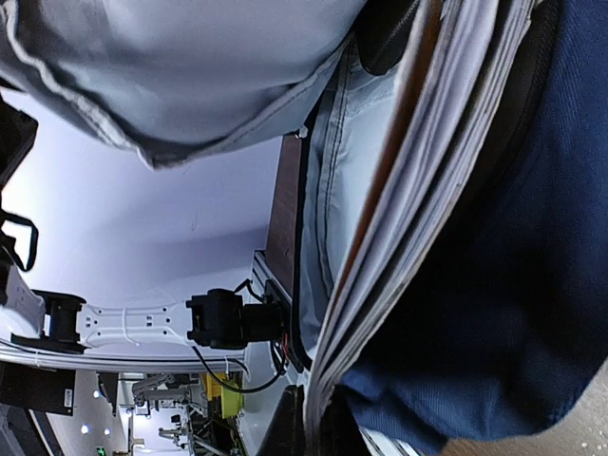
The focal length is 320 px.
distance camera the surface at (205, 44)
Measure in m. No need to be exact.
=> 0.14m.
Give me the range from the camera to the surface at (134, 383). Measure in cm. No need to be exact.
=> 112cm.
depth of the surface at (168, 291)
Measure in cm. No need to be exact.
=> 66cm.
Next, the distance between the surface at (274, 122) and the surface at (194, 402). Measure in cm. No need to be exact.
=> 136cm.
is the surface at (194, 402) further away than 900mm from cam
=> Yes.
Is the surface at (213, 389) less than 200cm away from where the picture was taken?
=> Yes.
